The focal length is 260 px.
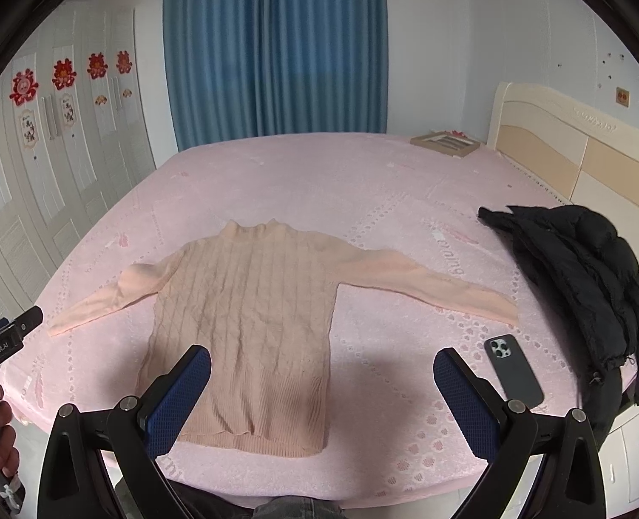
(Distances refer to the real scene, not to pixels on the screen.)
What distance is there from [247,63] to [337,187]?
67.12 inches

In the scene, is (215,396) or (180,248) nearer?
(215,396)

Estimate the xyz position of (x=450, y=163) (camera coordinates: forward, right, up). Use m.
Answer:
(1.088, 0.622, 0.467)

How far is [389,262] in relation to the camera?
0.521m

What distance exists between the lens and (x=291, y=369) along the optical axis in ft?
1.138

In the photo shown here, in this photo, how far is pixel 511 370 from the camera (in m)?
0.305

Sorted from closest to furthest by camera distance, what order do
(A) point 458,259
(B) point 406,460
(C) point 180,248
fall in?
(B) point 406,460
(A) point 458,259
(C) point 180,248

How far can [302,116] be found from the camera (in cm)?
194.8

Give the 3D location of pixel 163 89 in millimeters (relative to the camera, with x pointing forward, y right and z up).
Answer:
(1711, -1422, 1579)

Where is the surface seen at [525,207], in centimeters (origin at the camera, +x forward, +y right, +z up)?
(60.0, 61.9, 16.6)

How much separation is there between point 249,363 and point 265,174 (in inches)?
31.06

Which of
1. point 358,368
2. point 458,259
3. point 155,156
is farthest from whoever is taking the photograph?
point 155,156

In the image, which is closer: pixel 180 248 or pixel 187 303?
pixel 187 303

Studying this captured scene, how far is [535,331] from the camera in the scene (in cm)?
36.4

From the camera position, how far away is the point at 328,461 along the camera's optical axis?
246mm

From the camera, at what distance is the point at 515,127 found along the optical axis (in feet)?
3.758

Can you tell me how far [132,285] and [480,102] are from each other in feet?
7.954

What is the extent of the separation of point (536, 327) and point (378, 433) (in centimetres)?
37.7

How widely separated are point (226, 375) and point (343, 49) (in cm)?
226.0

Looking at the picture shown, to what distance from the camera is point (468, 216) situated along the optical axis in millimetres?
694

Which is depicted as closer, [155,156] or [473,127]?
[473,127]

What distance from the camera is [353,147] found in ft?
4.104

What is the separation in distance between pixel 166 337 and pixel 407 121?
2319mm
